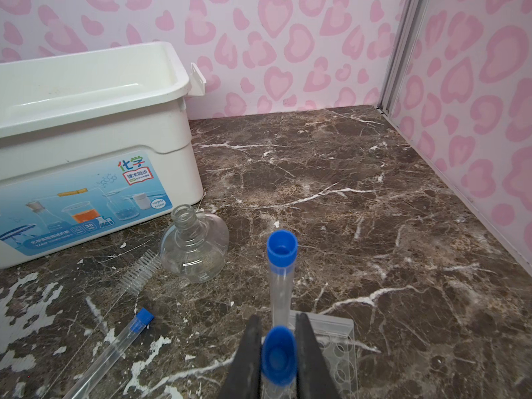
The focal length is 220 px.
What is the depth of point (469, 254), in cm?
28.8
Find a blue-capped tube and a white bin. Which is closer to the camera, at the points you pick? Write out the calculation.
Blue-capped tube: at (283, 241), depth: about 11.6 cm
White bin: at (75, 136), depth: about 22.2 cm
Comparison: 11.6 < 22.2
Closer: blue-capped tube
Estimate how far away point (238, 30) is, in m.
0.49
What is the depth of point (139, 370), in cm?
21.5
